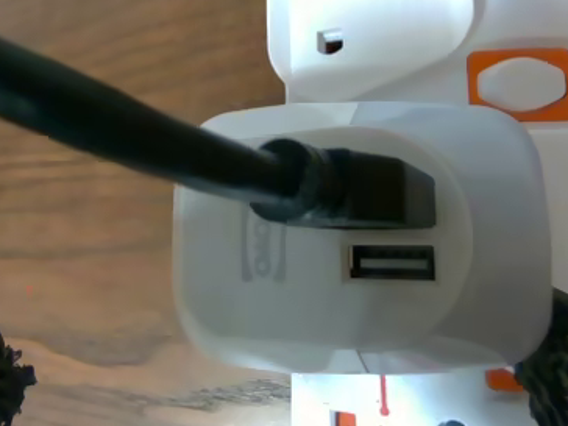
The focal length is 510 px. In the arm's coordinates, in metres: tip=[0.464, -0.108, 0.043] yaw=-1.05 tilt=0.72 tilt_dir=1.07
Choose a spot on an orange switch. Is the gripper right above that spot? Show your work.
Orange switch: at (520, 85)
Spot straight below the gripper: (242, 350)
Error right in the picture ≈ 0.051 m
Error up in the picture ≈ 0.053 m
Picture right, in the arm's axes = (cos(yaw), sin(yaw)) = (cos(-1.05), sin(-1.05)) = (0.498, -0.867)
Picture up, in the arm's axes = (-sin(yaw), cos(yaw)) = (0.867, 0.498)
Move = error right · picture right + error up · picture up = 0.051 · (0.498, -0.867) + 0.053 · (0.867, 0.498) = (0.071, -0.018) m
Target = tip + move = (0.464, -0.108) + (0.071, -0.018) = (0.535, -0.126) m
Length of the move = √(0.071² + (-0.018)²) = 0.073 m
Lined up (within 0.02 m)? 0.073 ≥ 0.02, so no
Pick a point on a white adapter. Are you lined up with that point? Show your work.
White adapter: at (350, 245)
Spot straight below the gripper: (242, 350)
Error right in the picture ≈ 0.022 m
Error up in the picture ≈ 0.020 m
Picture right, in the arm's axes = (cos(yaw), sin(yaw)) = (cos(-1.05), sin(-1.05)) = (0.498, -0.867)
Picture up, in the arm's axes = (-sin(yaw), cos(yaw)) = (0.867, 0.498)
Move = error right · picture right + error up · picture up = 0.022 · (0.498, -0.867) + 0.020 · (0.867, 0.498) = (0.028, -0.009) m
Target = tip + move = (0.464, -0.108) + (0.028, -0.009) = (0.492, -0.117) m
Length of the move = √(0.028² + (-0.009)²) = 0.029 m
Lined up (within 0.02 m)? 0.029 ≥ 0.02, so no
